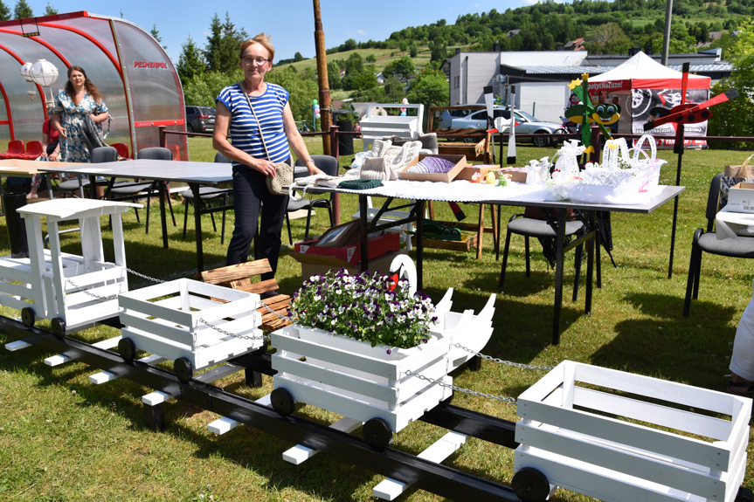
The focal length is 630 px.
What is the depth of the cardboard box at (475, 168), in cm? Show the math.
Opposite edges: (455, 177), (499, 165)
Actual span ≈ 34.8 cm
Span in pixels = √((499 − 455)² + (177 − 165)²) = 46 px
Depth = focal length × actual span ÷ span in pixels = 630 × 34.8 ÷ 46 = 476.6 cm
